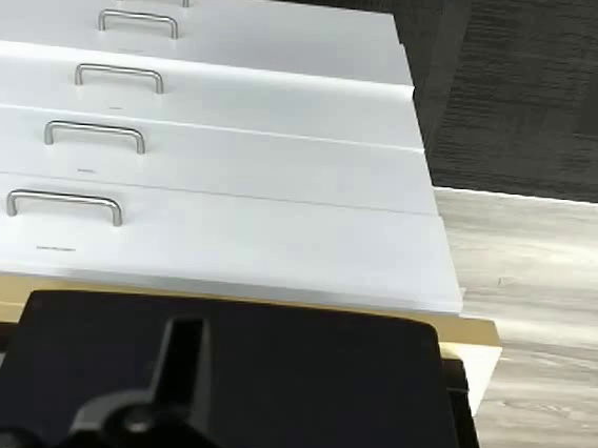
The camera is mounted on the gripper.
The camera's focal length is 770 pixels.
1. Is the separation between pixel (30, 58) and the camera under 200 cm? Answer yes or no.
yes
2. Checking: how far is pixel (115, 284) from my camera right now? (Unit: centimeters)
69.9 cm
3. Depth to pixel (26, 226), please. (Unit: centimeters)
73.9 cm
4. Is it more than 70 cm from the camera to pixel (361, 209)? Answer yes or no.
yes
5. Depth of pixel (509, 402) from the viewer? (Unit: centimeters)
215.5 cm
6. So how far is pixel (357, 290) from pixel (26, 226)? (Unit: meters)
0.324 m
